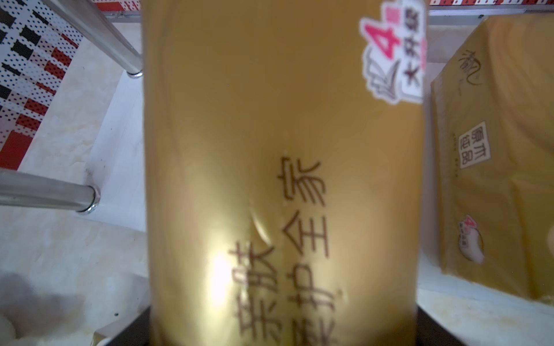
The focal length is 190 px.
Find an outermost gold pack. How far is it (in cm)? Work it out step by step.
Location: (493, 85)
Edges: (492, 17), (492, 287)
Size in pixels = 287 − 17 = 270 px
True size ≈ 15.6 cm
Distance = focal length × true size ÷ size in pixels = 190 × 15.6 ÷ 270 = 11.0 cm
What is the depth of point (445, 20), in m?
0.307
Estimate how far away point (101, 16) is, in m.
0.196
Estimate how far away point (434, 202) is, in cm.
16.3
